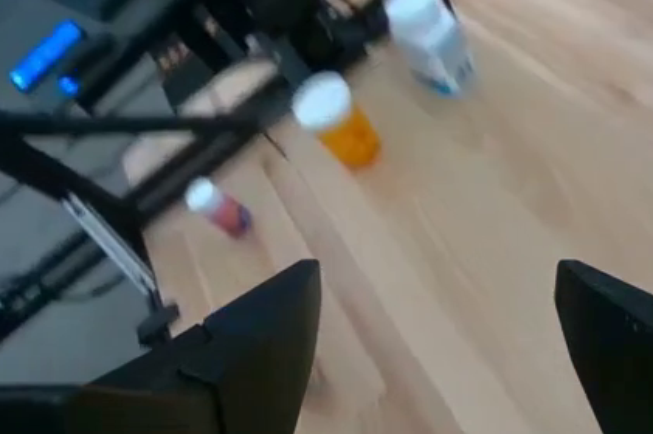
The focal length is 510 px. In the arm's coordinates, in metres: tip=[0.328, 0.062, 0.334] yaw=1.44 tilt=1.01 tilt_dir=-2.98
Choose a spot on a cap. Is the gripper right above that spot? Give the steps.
Cap: at (323, 96)
Spot straight below the gripper: (575, 422)
Offset right in the image ≈ -0.128 m
Offset up in the image ≈ 0.219 m
Image right, in the arm's axes = (cos(yaw), sin(yaw)) = (cos(1.44), sin(1.44)) = (0.130, 0.991)
Image up, in the arm's axes = (-sin(yaw), cos(yaw)) = (-0.991, 0.130)
Move = offset right × image right + offset up × image up = -0.128 × (0.130, 0.991) + 0.219 × (-0.991, 0.130) = (-0.234, -0.098) m
New position = tip + move = (0.328, 0.062) + (-0.234, -0.098) = (0.094, -0.036) m
Distance to move = √((-0.234)² + (-0.098)²) = 0.254 m
Lined up (within 0.02 m)? 0.254 ≥ 0.02, so no
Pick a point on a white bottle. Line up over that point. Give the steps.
White bottle: at (425, 31)
Spot straight below the gripper: (575, 422)
Offset right in the image ≈ -0.046 m
Offset up in the image ≈ 0.253 m
Image right, in the arm's axes = (cos(yaw), sin(yaw)) = (cos(1.44), sin(1.44)) = (0.130, 0.991)
Image up, in the arm's axes = (-sin(yaw), cos(yaw)) = (-0.991, 0.130)
Move = offset right × image right + offset up × image up = -0.046 × (0.130, 0.991) + 0.253 × (-0.991, 0.130) = (-0.257, -0.013) m
New position = tip + move = (0.328, 0.062) + (-0.257, -0.013) = (0.071, 0.049) m
Distance to move = √((-0.257)² + (-0.013)²) = 0.257 m
Lined up already (within 0.02 m)? 0.257 ≥ 0.02, so no
